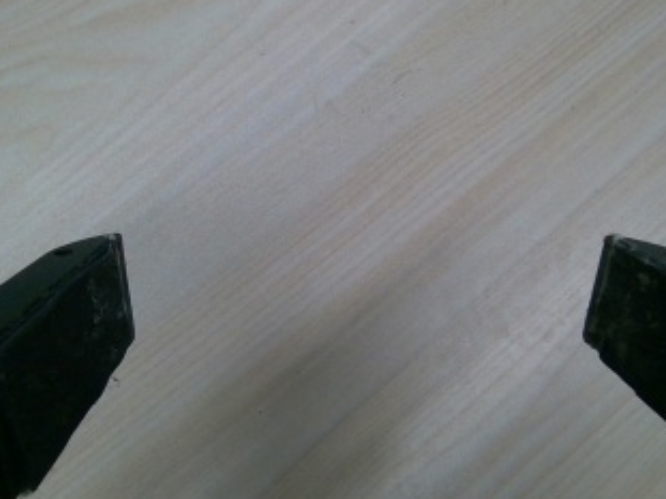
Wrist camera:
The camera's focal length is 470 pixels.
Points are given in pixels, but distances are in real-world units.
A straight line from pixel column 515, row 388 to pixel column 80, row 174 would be 149 mm long.
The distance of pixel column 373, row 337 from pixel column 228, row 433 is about 51 mm.
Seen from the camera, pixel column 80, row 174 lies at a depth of 142 mm.
